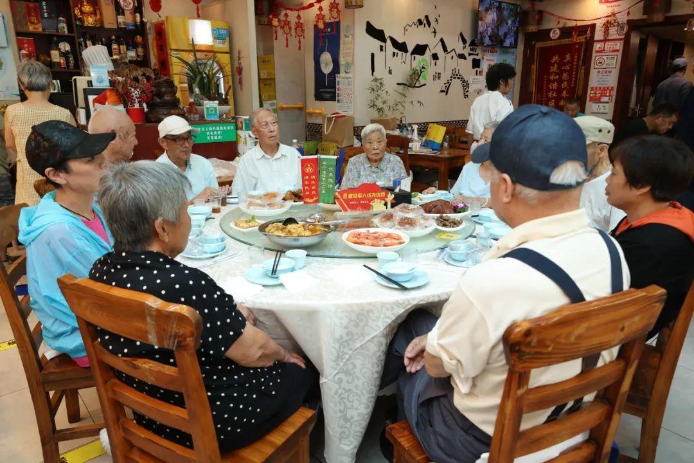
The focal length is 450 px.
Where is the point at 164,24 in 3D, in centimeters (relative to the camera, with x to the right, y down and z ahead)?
(-223, -252, 548)

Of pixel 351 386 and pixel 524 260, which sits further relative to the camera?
pixel 351 386

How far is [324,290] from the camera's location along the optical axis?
150cm

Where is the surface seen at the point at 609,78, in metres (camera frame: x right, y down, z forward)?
(3.95, -2.31, 6.77)

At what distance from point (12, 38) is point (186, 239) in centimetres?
573

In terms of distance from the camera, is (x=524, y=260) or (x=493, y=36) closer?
(x=524, y=260)

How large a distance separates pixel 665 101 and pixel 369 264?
5.36 meters

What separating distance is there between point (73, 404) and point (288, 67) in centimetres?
541

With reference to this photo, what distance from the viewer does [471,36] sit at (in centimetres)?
714

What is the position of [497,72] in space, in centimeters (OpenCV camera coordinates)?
(158, -167, 474)

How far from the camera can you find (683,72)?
224 inches

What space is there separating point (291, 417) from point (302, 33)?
19.6 ft

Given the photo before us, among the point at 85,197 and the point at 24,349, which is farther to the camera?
the point at 85,197

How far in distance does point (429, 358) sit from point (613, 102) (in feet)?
23.5

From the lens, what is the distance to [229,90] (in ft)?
18.8

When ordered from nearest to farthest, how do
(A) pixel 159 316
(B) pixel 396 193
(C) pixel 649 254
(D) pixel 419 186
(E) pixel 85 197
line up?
1. (A) pixel 159 316
2. (C) pixel 649 254
3. (E) pixel 85 197
4. (B) pixel 396 193
5. (D) pixel 419 186

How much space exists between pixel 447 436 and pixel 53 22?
655cm

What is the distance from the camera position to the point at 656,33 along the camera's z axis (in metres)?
7.07

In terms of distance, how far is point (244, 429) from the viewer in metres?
1.24

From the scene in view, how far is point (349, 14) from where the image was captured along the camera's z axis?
575cm

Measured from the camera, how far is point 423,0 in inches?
252

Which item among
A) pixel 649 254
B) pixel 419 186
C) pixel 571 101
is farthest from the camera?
pixel 571 101

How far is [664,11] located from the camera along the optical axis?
5.98 meters
